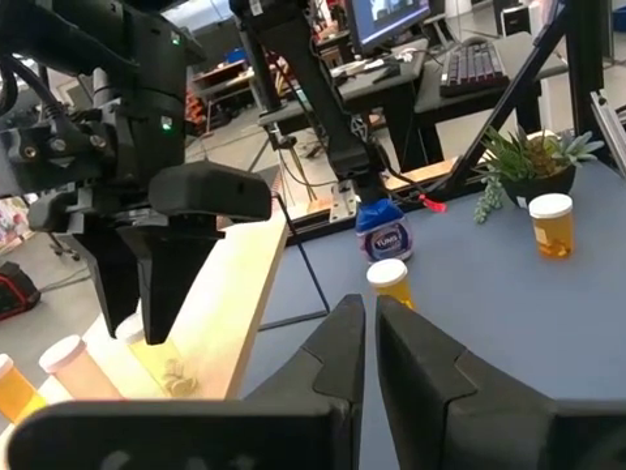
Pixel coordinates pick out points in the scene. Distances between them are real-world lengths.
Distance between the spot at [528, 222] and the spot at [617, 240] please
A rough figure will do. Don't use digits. eleven centimetres
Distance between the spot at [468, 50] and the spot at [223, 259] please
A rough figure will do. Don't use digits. one hundred nineteen centimetres
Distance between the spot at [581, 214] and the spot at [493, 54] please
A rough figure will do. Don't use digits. seventy-seven centimetres
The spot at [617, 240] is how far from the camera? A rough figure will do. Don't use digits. forty-seven centimetres
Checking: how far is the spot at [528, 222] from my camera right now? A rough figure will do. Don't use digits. fifty-six centimetres
